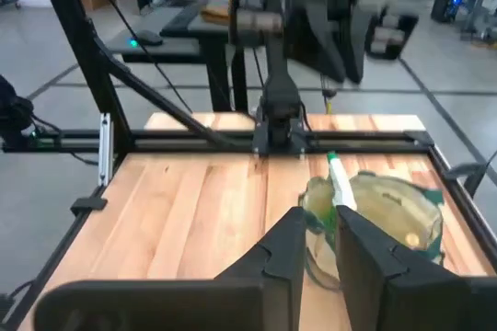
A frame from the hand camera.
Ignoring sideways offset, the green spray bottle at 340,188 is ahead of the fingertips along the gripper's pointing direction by 11 inches.
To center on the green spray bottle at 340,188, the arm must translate right.
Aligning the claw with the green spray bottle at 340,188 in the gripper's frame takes 2 inches right and 5 inches down.
